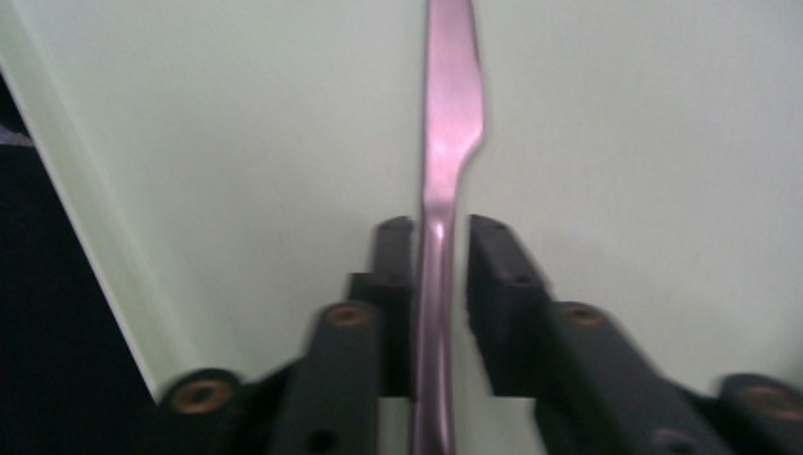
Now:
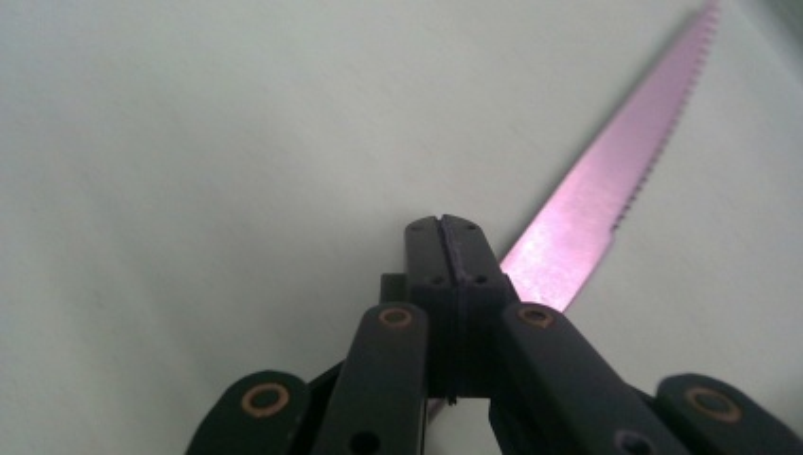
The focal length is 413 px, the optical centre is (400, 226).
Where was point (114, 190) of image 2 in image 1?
[288, 161]
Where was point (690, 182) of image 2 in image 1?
[762, 96]
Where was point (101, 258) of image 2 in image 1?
[282, 211]
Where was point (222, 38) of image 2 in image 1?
[357, 43]
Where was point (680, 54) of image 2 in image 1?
out of view
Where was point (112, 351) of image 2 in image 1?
[296, 279]
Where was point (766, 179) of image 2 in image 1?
out of view
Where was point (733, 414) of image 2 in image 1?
on the gripper
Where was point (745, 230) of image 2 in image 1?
out of view
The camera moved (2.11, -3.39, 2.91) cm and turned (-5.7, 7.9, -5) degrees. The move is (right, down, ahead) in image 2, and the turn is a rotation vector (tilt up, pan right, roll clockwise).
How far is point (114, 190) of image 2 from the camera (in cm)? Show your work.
In image 1: (288, 161)
Lens distortion: small
With the camera's turn undone = (288, 161) rotated by (5.7, -7.9, 5) degrees = (229, 101)
Shift in x = 229 - 114 = 115 px
Pixels from centre = 229 - 400 = -171 px
Depth = (focal length * move right - pixels from centre * move ahead) / shift = (413 * 2.11 - (-171) * 2.91) / 115 = (871.43 - (-497.61)) / 115 = 1369.04 / 115 = 11.9 cm
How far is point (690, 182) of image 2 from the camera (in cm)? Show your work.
In image 1: (762, 96)
Lens distortion: small
With the camera's turn undone = (762, 96) rotated by (5.7, -7.9, 5) degrees = (691, 93)
Shift in y = 93 - 182 = -89 px
Pixels from centre = 93 - 226 = -133 px
Depth = (focal length * move down - pixels from centre * move ahead) / shift = (413 * (-3.39) - (-133) * 2.91) / (-89) = (-1400.07 - (-387.03)) / (-89) = -1013.04 / (-89) = 11.4 cm
